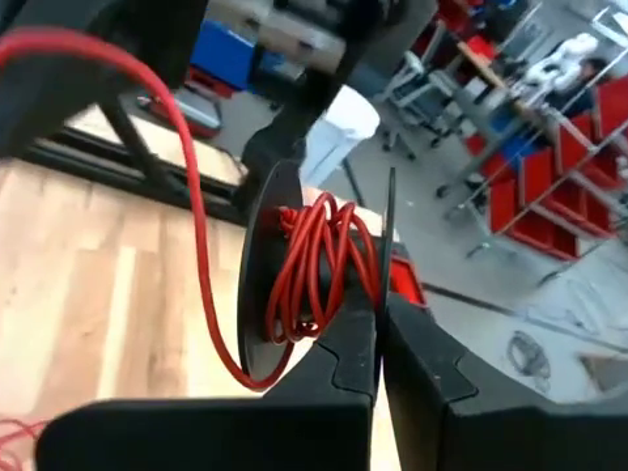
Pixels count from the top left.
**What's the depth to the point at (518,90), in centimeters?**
318.5 cm

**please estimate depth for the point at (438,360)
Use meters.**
0.067 m

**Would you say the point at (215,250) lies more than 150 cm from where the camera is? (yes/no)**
No

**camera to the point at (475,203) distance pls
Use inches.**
135.6 in

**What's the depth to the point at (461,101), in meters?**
3.507 m

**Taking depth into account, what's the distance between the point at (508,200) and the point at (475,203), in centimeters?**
34.9 cm

